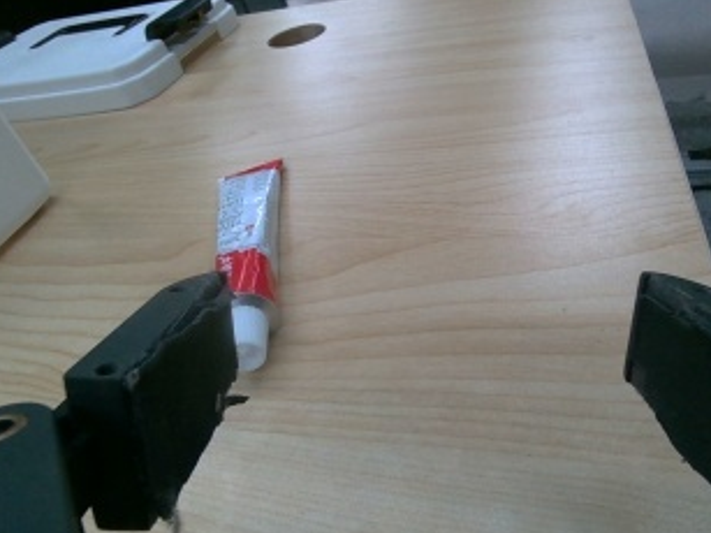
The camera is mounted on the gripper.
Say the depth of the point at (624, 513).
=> roughly 10.7 centimetres
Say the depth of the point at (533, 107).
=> roughly 24.6 centimetres
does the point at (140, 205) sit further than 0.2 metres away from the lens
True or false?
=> true
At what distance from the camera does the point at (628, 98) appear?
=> roughly 23.2 centimetres
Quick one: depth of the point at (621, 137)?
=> roughly 20.9 centimetres
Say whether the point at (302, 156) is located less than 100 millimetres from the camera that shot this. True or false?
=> false
